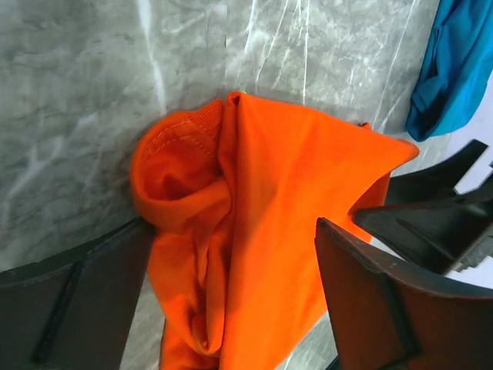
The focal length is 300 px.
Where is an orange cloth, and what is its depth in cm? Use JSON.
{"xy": [235, 177], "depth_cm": 15.7}
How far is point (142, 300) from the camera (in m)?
0.169
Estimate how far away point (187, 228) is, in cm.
15.4
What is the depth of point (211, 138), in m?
0.153
